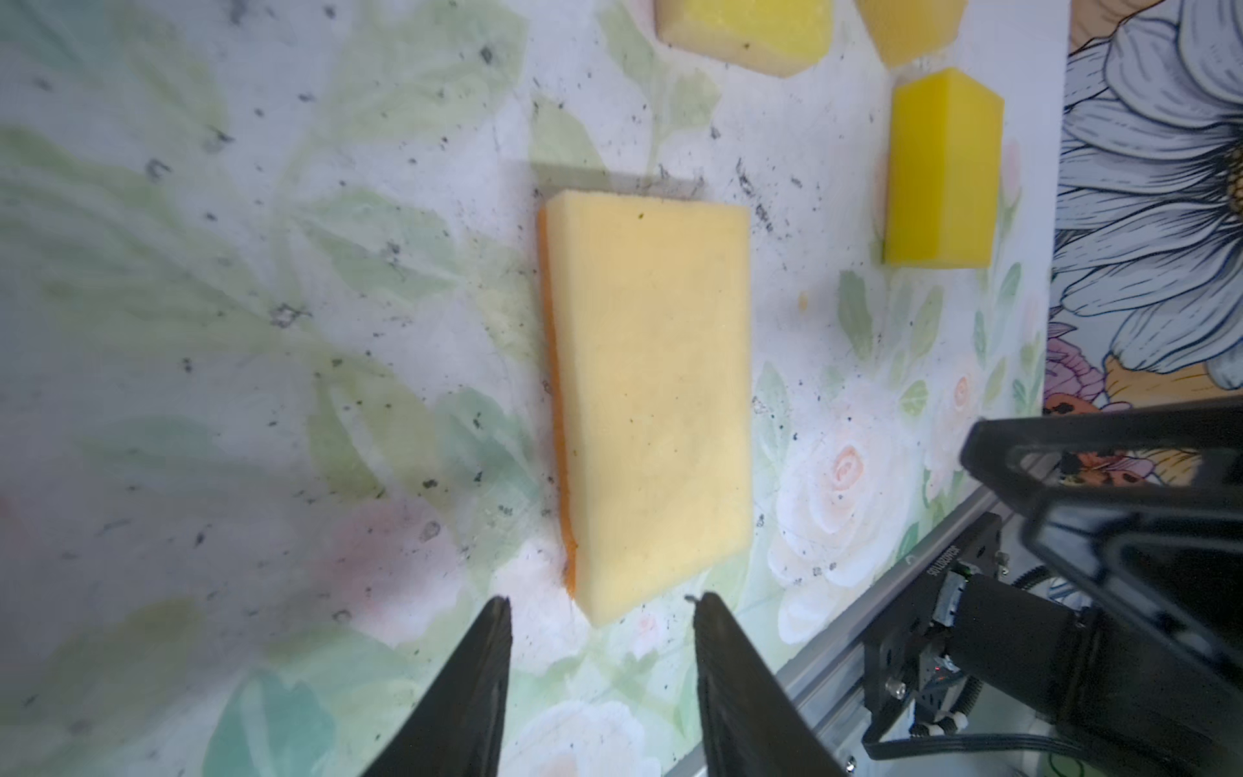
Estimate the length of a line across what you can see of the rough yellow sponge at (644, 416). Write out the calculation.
Real size: about 11.5 cm
Edges: (643, 197), (646, 600)
Size in pixels = sqrt((646 - 643)^2 + (600 - 197)^2) = 403 px
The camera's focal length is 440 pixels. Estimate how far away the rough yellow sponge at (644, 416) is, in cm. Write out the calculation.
Distance from the camera = focal length * real size / size in pixels = 440 * 11.5 / 403 = 12.6 cm
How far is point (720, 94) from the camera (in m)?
0.162
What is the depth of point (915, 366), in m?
0.270
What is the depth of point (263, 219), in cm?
9.4
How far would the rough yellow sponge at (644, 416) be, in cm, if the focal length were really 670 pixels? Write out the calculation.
Distance from the camera = focal length * real size / size in pixels = 670 * 11.5 / 403 = 19.1 cm
